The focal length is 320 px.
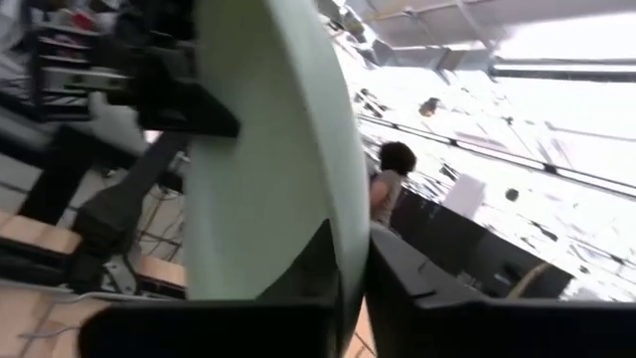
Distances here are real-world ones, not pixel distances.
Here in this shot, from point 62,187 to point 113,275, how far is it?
0.35 metres

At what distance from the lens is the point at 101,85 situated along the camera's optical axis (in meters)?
0.21

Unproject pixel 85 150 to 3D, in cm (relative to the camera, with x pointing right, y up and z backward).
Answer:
(-55.6, 7.3, -75.2)

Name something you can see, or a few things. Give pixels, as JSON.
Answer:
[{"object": "plate", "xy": [269, 179]}]

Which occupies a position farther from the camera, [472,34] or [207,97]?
[472,34]

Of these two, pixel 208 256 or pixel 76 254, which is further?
pixel 76 254

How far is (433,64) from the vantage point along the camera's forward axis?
3.52 metres

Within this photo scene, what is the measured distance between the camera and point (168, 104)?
0.773 feet

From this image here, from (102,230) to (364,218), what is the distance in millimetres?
557

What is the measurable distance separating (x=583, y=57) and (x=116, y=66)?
3324mm

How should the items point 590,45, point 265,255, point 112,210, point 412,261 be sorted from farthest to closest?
1. point 590,45
2. point 112,210
3. point 265,255
4. point 412,261

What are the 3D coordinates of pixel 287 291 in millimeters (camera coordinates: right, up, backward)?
(-6, -21, -61)

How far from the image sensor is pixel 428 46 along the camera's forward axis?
363.1 cm

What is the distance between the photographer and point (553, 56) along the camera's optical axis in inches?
106.09

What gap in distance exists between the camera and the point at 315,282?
0.07 metres

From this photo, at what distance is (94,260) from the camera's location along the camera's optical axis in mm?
524

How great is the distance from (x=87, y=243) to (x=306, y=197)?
0.54 metres

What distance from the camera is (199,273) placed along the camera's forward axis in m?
0.19
